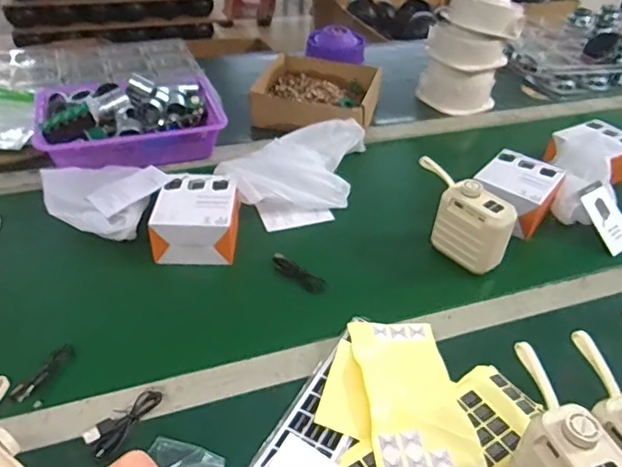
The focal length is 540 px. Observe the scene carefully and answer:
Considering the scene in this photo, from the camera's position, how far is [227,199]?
27.03 inches

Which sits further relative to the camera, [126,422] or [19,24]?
[19,24]

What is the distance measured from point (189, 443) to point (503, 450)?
0.925ft

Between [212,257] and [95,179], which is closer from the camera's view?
[212,257]

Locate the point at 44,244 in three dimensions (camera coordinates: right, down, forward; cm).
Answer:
(-35.3, 1.5, 71.2)

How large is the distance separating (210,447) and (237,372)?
3.45 inches

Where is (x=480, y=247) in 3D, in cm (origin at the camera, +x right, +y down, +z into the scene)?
(20.6, 1.7, 65.3)

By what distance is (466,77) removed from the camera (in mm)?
1003

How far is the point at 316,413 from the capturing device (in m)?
0.502

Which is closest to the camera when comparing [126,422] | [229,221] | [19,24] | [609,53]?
[126,422]

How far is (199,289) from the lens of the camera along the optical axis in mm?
745

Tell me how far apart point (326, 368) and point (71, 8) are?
2195 mm

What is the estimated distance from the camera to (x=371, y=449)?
47.8 centimetres

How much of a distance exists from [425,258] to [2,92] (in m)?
0.792

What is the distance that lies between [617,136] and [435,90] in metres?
0.338

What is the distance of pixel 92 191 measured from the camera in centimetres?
72.4

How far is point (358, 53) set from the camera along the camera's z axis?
1200mm

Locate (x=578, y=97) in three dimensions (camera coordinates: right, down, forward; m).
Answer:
(0.561, -0.285, 1.125)

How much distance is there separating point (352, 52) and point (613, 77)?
574mm

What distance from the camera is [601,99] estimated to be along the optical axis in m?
1.124

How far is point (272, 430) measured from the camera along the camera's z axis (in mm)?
489

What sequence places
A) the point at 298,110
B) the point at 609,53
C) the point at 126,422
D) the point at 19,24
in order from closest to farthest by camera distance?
the point at 126,422, the point at 298,110, the point at 609,53, the point at 19,24

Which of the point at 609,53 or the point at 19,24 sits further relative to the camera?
the point at 19,24
